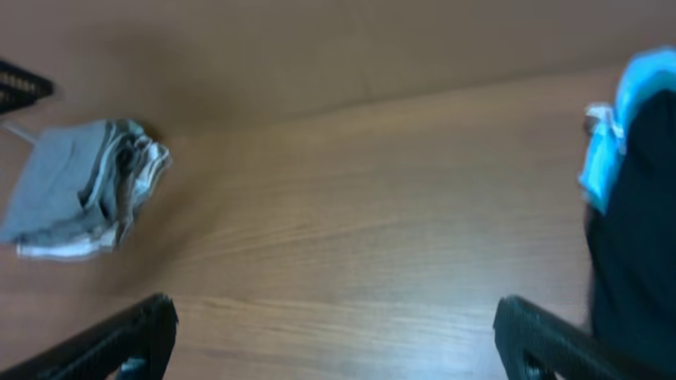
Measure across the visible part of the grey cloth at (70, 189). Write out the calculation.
Actual size ≈ 26.0 cm
Opposite edges: (50, 244), (95, 121)
Size in pixels = sqrt((95 - 50)^2 + (244 - 121)^2) = 131 px
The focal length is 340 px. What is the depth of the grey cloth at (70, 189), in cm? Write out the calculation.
Depth = focal length * actual size / size in pixels = 340 * 26.0 / 131 = 67.5 cm
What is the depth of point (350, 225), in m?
0.528
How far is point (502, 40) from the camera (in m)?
0.529
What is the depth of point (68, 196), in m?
0.616
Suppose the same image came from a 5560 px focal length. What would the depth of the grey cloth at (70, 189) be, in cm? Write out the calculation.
Depth = focal length * actual size / size in pixels = 5560 * 26.0 / 131 = 1103.5 cm
